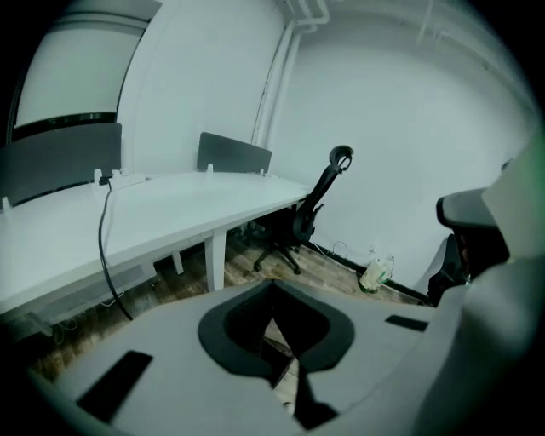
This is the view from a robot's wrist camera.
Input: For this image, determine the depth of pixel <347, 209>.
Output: 1305 millimeters
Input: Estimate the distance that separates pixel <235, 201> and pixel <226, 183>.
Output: 252 millimeters
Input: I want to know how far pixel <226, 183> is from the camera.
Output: 627 millimeters
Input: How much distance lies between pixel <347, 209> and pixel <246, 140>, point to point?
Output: 1260 millimeters
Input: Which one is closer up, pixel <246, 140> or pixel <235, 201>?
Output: pixel <235, 201>
